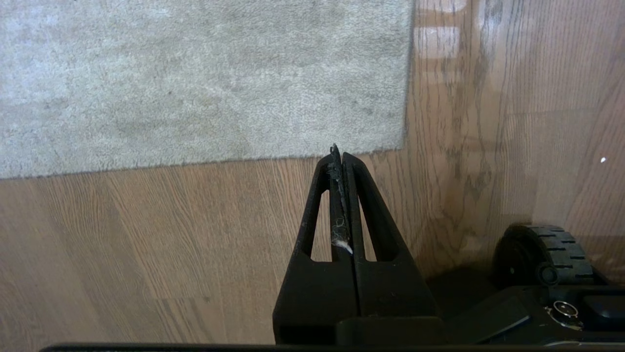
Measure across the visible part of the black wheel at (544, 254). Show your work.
True size ≈ 13.6 cm
Edges: (493, 256), (584, 253)
Apparent size = sqrt((584 - 493)^2 + (256 - 253)^2) = 91 px
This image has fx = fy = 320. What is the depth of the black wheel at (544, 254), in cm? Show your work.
Distance = focal length * true size / apparent size = 320 * 13.6 / 91 = 47.8 cm
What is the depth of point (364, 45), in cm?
41.9
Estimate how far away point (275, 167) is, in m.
0.508
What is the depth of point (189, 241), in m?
0.570
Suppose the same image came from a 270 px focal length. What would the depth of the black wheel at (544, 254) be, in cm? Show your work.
Distance = focal length * true size / apparent size = 270 * 13.6 / 91 = 40.4 cm
